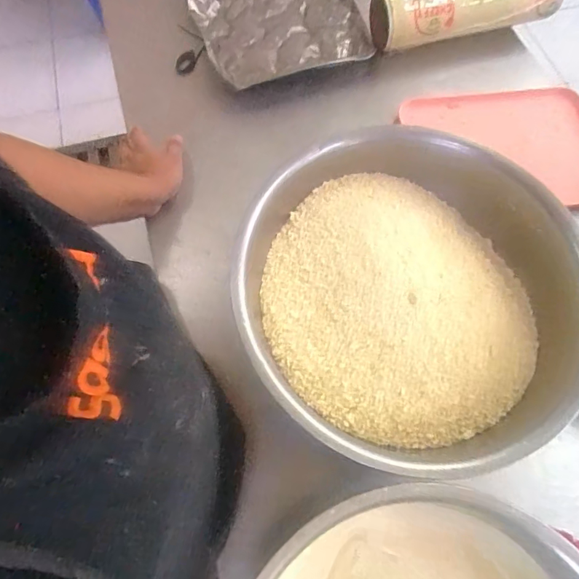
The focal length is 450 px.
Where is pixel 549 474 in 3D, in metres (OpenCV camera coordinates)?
(0.301, 0.211, 0.537)

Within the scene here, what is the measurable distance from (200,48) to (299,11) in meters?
0.21

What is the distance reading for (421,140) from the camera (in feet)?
1.76

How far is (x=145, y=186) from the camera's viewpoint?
0.58m

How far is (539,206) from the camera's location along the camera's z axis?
0.51 m

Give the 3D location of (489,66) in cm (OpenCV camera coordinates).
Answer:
(36.3, -40.5, 78.2)

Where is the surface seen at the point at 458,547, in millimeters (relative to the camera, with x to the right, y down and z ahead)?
(175, 263, 486)

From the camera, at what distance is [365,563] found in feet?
1.62

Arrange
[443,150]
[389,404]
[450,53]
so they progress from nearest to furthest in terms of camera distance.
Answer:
1. [389,404]
2. [443,150]
3. [450,53]

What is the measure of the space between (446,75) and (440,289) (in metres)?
0.50

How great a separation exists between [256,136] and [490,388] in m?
0.49

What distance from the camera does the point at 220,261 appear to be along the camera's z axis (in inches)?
24.79

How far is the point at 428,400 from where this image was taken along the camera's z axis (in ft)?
1.60

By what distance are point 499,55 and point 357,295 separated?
58.8cm

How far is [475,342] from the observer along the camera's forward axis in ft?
1.65

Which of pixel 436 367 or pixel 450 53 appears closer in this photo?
pixel 436 367

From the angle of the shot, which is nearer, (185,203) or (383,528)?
(383,528)

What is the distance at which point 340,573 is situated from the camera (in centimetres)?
49.3

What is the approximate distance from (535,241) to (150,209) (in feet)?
1.63

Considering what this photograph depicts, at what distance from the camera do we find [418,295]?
19.58 inches

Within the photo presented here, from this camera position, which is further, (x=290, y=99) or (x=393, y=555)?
(x=290, y=99)

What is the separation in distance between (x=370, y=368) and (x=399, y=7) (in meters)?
0.58

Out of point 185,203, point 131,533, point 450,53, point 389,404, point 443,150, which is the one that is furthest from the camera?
point 450,53
